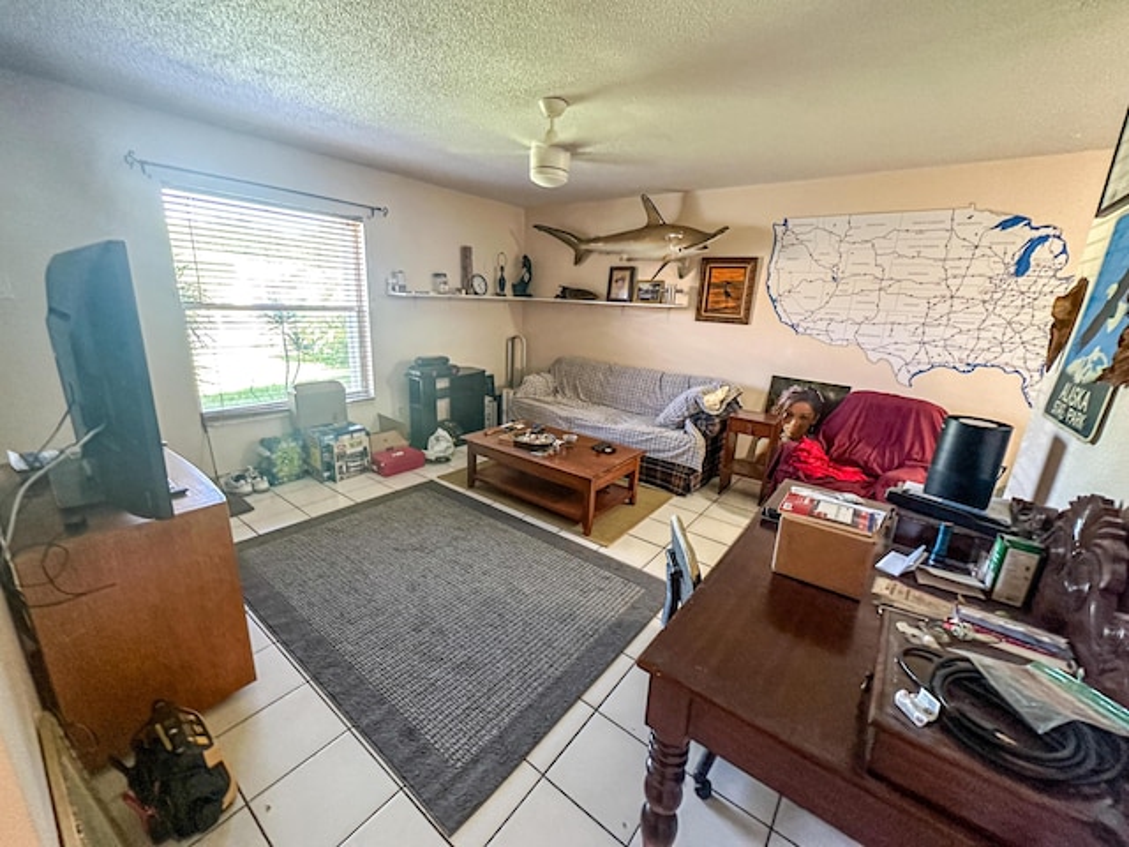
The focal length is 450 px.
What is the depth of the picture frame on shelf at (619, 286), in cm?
440.2
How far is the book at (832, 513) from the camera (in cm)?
114.9
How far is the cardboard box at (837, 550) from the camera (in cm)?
108.1
